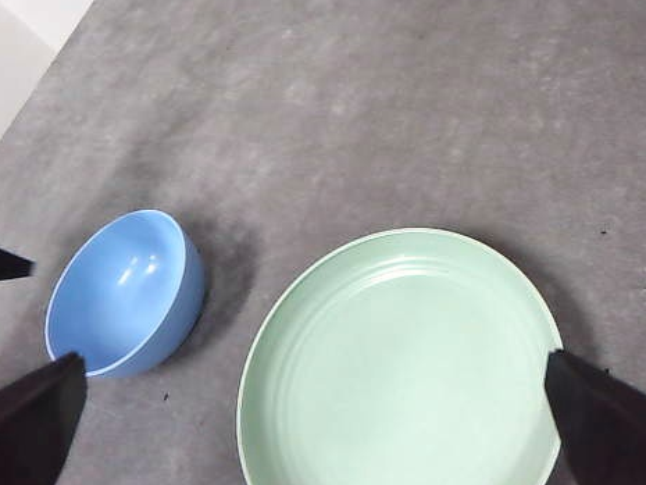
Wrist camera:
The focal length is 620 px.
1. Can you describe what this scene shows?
A blue bowl, tilted to one side, and a pale green plate with a raised rim sit on a mottled grey surface. Both are empty. Dark shapes, probably parts of the gripper, show at the left and right edges of the photo.
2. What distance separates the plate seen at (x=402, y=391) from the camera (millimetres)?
371
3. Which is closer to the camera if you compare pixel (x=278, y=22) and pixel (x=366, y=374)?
pixel (x=366, y=374)
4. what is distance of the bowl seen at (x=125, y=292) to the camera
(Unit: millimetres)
526
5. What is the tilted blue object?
It is a bowl.
